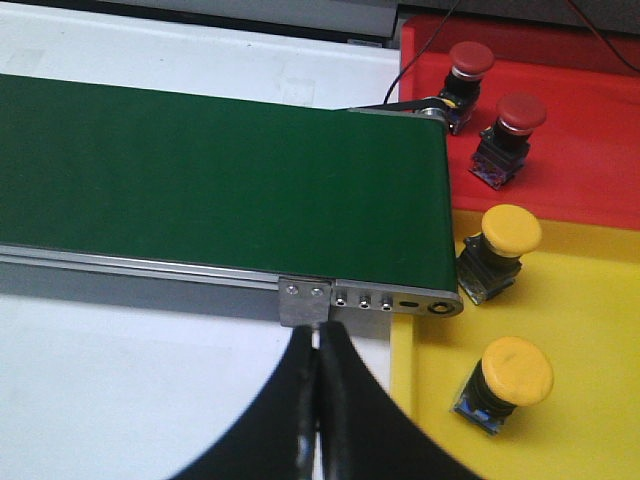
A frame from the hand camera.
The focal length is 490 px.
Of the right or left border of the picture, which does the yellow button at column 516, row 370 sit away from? left
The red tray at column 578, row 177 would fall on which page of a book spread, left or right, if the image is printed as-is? right
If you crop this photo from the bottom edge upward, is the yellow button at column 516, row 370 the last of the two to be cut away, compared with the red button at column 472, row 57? no
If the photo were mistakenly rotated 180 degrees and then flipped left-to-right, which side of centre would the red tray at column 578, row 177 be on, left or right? right
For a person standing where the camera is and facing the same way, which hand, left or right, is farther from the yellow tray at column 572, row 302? left
